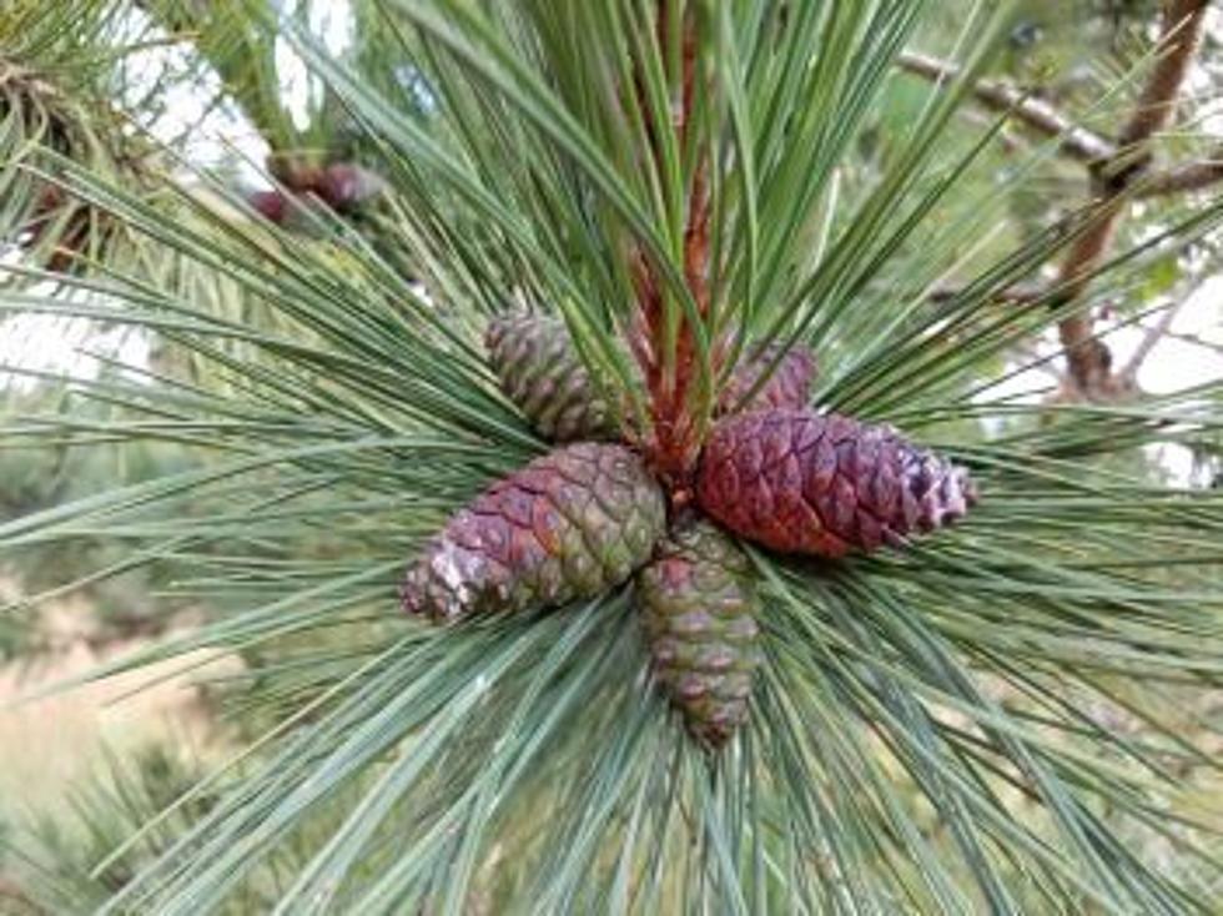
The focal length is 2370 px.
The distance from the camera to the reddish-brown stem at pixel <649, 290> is 0.607 m.
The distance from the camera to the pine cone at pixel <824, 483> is 0.590 m.
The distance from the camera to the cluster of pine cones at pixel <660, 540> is 0.618 m.
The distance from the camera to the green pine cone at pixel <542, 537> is 0.589 m.
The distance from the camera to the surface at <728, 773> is 0.621 m.
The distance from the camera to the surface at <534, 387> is 0.646 m.
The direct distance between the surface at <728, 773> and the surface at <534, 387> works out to 0.117 m.
